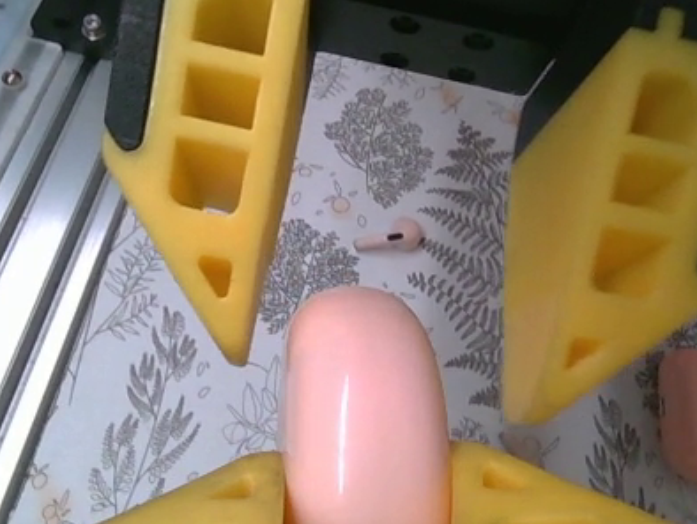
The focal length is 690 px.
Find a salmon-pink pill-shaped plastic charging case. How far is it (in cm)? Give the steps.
Position in the image: (367, 400)
Endpoints: (287, 467), (446, 467)
Span in the image = 446 - 287 = 159 px
Real span: about 1.9 cm
Distance from the camera = focal length * real span / span in the image = 690 * 1.9 / 159 = 8.2 cm
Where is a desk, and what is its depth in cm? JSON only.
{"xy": [393, 135], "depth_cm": 37.4}
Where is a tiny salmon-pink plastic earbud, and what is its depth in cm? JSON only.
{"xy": [390, 236], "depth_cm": 33.4}
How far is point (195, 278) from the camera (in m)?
0.10
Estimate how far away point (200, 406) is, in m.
0.29
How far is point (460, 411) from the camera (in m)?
0.30
